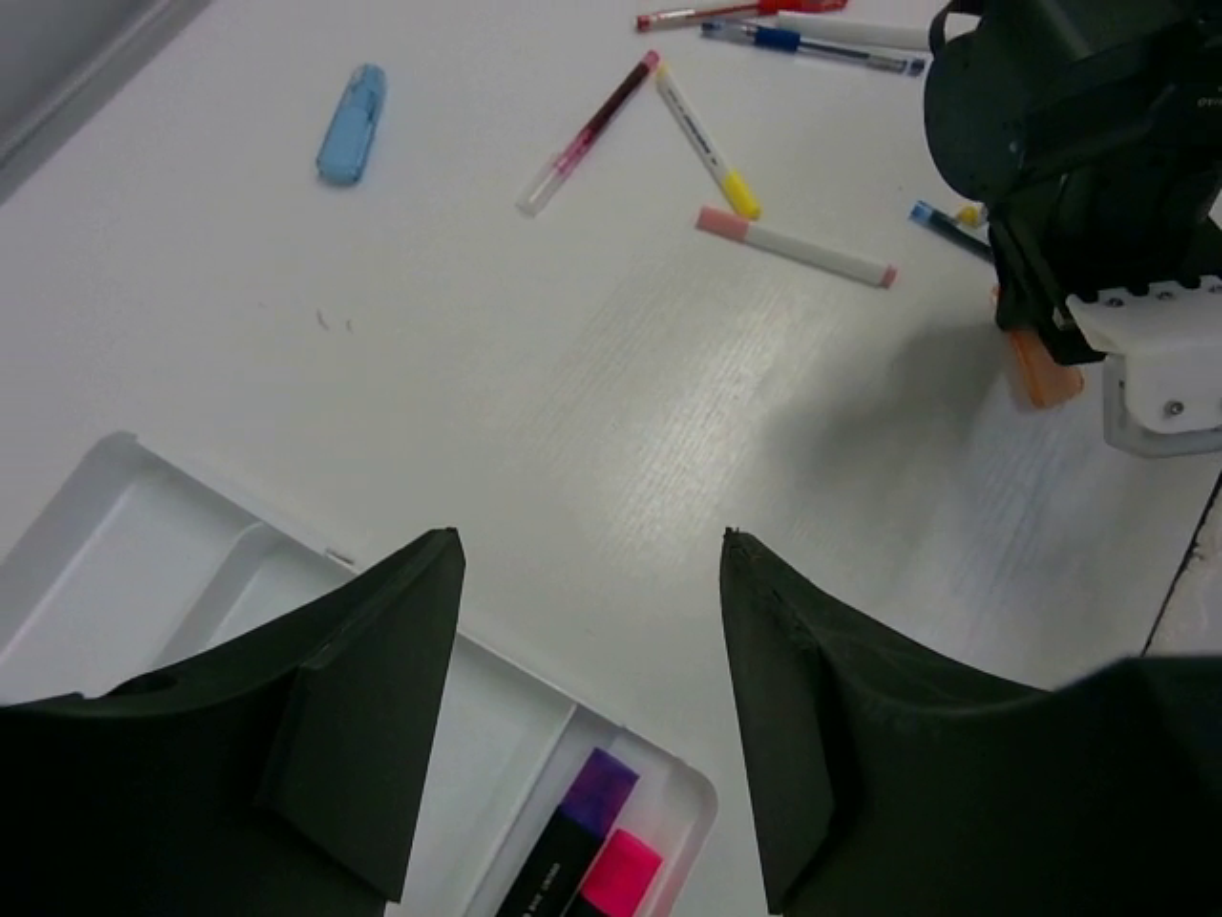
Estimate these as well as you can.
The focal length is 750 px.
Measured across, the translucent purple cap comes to 2.4cm.
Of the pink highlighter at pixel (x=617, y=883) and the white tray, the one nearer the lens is the pink highlighter.
